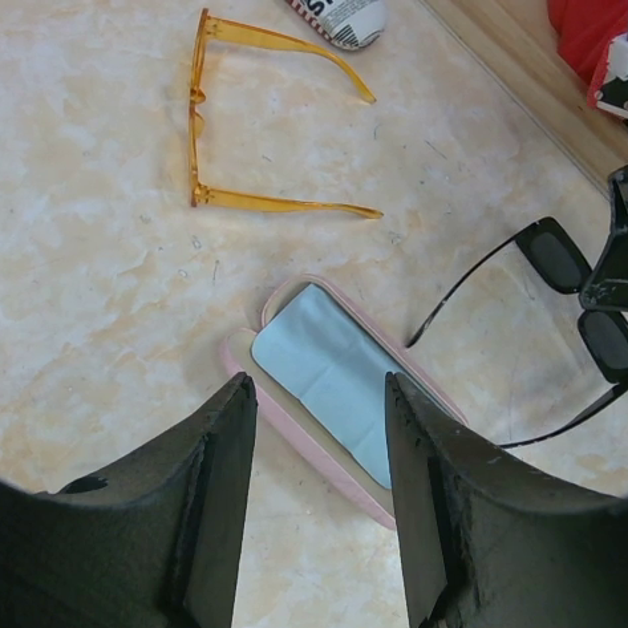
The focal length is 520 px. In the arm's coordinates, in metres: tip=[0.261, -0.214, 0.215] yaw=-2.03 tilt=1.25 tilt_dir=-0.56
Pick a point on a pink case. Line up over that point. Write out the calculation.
Pink case: at (282, 410)
Going straight down, the gripper lands at: (237, 457)
Offset right in the image ≈ 0.022 m
Offset up in the image ≈ 0.024 m
Image right, in the arm's axes = (cos(yaw), sin(yaw)) = (cos(-2.03), sin(-2.03)) = (-0.443, -0.896)
Image up, in the arm's axes = (-sin(yaw), cos(yaw)) = (0.896, -0.443)
Move = offset right × image right + offset up × image up = 0.022 × (-0.443, -0.896) + 0.024 × (0.896, -0.443) = (0.012, -0.030) m
Target = tip + move = (0.261, -0.214) + (0.012, -0.030) = (0.273, -0.244) m
Distance to move = √(0.012² + (-0.030)²) = 0.032 m
Lined up already (within 0.02 m)? 0.032 ≥ 0.02, so no
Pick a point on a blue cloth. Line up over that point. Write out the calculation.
Blue cloth: at (312, 348)
Going straight down, the gripper lands at: (237, 457)
Offset right in the image ≈ 0.045 m
Offset up in the image ≈ 0.070 m
Image right, in the arm's axes = (cos(yaw), sin(yaw)) = (cos(-2.03), sin(-2.03)) = (-0.443, -0.896)
Image up, in the arm's axes = (-sin(yaw), cos(yaw)) = (0.896, -0.443)
Move = offset right × image right + offset up × image up = 0.045 × (-0.443, -0.896) + 0.070 × (0.896, -0.443) = (0.043, -0.071) m
Target = tip + move = (0.261, -0.214) + (0.043, -0.071) = (0.304, -0.285) m
Distance to move = √(0.043² + (-0.071)²) = 0.083 m
Lined up already (within 0.02 m)? 0.083 ≥ 0.02, so no
